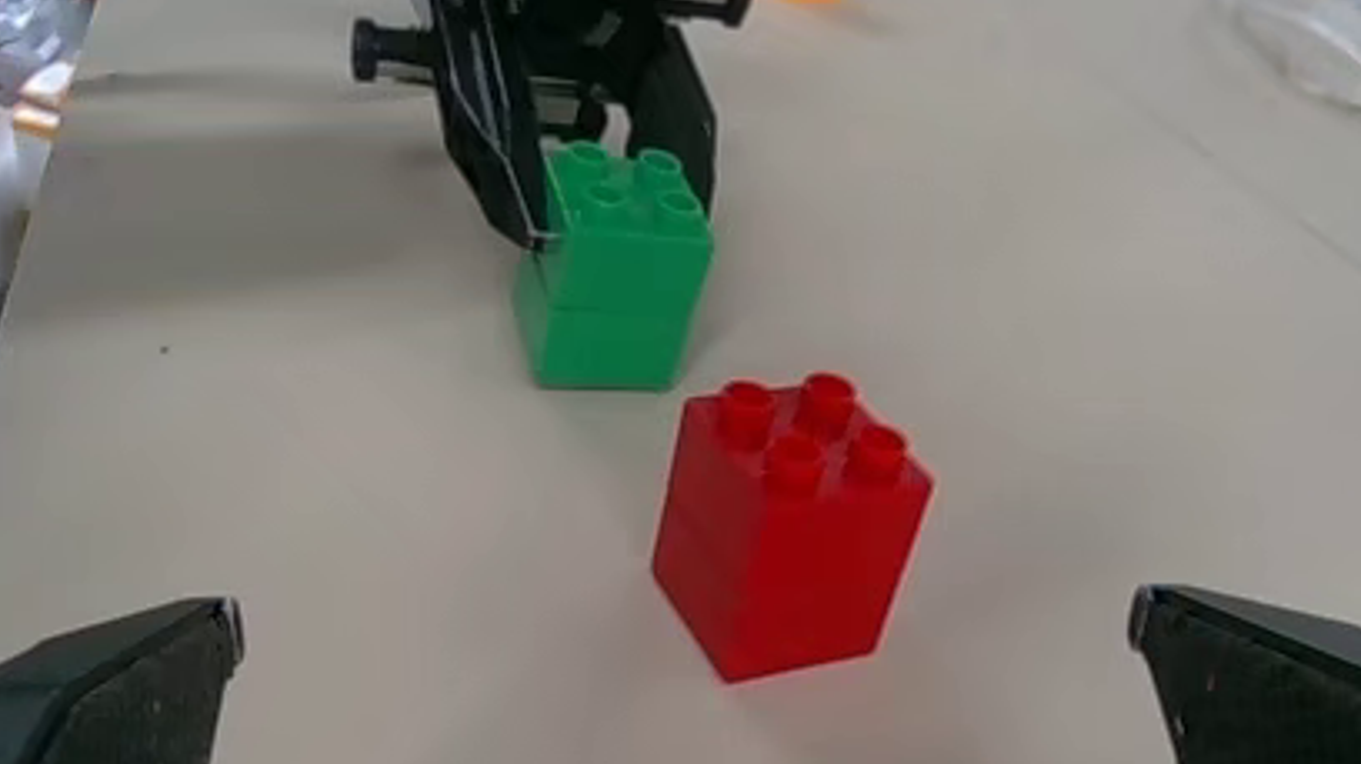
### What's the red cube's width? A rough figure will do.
Approx. 4 cm.

